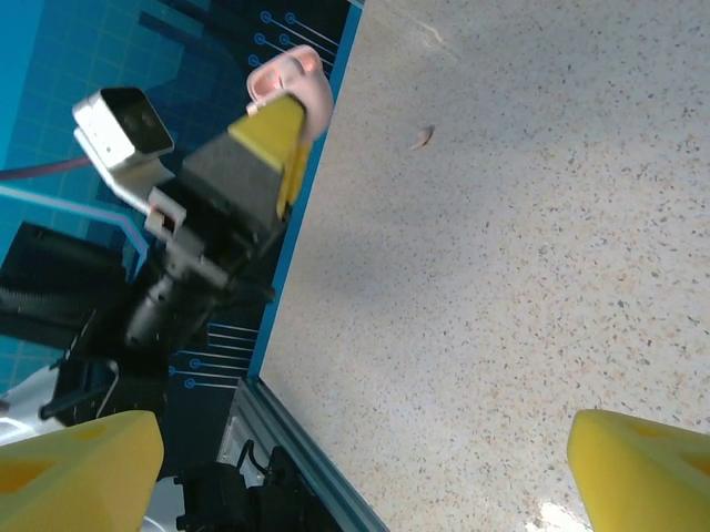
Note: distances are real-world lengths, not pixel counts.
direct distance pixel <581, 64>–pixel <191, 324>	36 centimeters.
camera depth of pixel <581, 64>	34 centimeters.
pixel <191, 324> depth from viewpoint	30 centimeters.
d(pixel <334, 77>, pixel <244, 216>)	60 centimeters.
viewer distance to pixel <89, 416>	29 centimeters.
